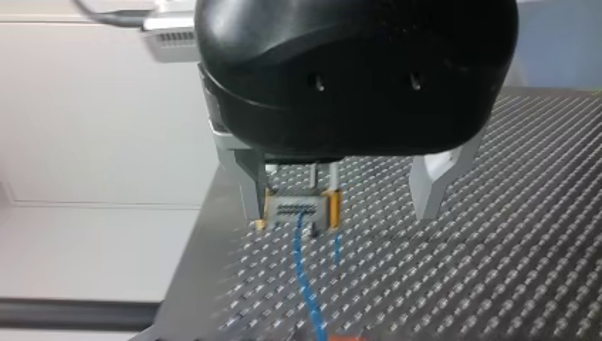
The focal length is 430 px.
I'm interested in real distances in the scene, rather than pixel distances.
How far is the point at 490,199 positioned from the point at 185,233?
1.265 m

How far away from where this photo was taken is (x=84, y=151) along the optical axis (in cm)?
156.7

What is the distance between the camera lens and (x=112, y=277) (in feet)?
4.596

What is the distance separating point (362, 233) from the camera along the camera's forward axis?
483mm

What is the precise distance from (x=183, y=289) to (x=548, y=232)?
0.403 m

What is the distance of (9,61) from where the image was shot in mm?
1383

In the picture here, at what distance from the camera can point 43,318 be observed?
1.347 ft

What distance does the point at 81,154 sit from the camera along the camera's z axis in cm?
157.5

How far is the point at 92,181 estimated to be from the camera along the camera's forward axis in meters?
1.638

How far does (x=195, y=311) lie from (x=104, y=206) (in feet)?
4.913

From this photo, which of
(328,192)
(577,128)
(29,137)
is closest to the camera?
(328,192)

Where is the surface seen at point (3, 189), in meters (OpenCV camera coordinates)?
(-1.209, 0.038, 1.736)

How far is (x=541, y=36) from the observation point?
3.958 ft

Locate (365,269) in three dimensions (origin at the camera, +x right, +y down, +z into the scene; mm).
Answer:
(61, 89, 431)

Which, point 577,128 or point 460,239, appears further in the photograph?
point 577,128

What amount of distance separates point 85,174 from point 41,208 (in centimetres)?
26.9

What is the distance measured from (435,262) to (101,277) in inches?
49.63

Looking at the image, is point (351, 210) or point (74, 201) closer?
point (351, 210)

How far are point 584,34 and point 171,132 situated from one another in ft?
4.275

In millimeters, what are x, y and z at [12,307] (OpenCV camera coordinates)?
(-280, 122, 412)

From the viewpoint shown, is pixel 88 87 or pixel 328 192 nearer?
pixel 328 192

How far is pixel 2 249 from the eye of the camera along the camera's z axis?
1497 millimetres

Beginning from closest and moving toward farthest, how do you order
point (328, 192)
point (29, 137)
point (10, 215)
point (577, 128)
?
point (328, 192), point (577, 128), point (29, 137), point (10, 215)
